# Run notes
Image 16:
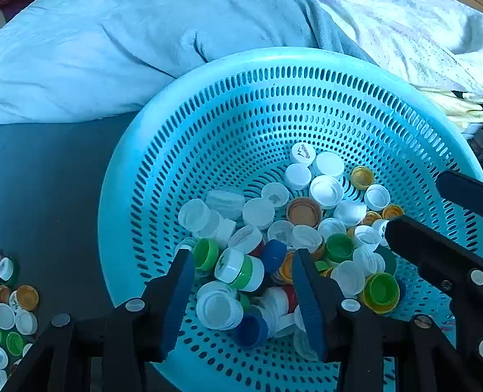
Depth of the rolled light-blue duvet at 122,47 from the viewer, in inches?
14.0 inches
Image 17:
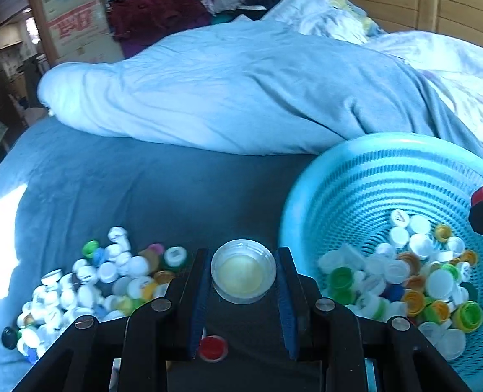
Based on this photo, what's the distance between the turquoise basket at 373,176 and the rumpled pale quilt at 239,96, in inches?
15.2 inches
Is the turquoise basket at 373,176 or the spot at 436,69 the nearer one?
the turquoise basket at 373,176
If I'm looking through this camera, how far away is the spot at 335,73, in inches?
20.7 inches
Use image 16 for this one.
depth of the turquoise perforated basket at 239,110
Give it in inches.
11.4 inches
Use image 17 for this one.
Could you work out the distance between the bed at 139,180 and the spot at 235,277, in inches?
18.4 inches
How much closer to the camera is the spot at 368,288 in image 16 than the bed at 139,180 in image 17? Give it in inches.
12.4 inches
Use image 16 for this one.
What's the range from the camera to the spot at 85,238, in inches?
10.6 inches
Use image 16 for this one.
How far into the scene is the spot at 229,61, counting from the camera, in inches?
9.9 inches
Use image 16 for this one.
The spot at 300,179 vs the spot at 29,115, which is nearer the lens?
the spot at 300,179
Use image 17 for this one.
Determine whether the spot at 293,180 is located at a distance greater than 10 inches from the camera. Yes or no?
yes
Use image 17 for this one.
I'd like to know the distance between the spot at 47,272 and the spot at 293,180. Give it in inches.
19.4 inches
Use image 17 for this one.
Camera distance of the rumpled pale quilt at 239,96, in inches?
23.6 inches
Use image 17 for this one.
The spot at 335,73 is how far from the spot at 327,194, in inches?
14.5 inches
